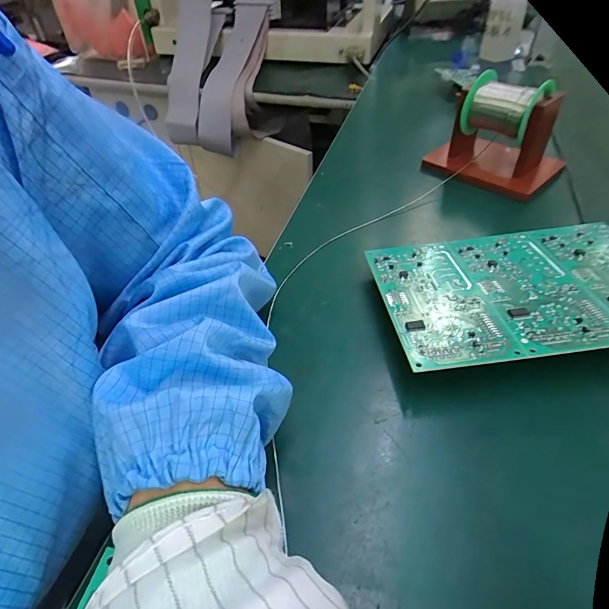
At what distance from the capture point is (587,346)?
10.10 inches

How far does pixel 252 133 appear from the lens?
97.2 cm

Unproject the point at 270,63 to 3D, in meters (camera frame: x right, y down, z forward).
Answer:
(-0.093, -0.664, 1.077)

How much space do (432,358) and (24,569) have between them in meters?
0.234

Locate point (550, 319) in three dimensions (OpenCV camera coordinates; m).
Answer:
(0.174, 0.011, 0.276)

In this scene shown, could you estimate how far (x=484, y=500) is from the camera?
0.783ft

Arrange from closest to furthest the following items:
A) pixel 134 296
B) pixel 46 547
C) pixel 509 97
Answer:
pixel 46 547 → pixel 134 296 → pixel 509 97

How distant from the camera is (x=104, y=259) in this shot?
226mm

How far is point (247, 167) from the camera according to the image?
1.161m

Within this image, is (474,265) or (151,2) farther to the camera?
(151,2)

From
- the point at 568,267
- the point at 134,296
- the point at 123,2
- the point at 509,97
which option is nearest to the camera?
the point at 134,296

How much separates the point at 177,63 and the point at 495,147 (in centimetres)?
97.6

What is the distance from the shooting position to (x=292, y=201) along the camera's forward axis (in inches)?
44.58

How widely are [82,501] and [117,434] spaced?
6.2 cm

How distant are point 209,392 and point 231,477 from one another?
3.6 centimetres

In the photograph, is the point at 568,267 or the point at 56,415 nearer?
the point at 56,415

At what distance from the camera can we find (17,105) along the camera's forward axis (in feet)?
0.560

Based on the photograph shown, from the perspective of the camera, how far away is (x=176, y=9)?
1.059 meters

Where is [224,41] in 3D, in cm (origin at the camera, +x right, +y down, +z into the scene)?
(-21.7, -71.2, 105.8)

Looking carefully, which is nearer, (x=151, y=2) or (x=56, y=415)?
(x=56, y=415)

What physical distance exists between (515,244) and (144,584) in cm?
35.8

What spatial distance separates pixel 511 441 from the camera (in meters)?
0.253
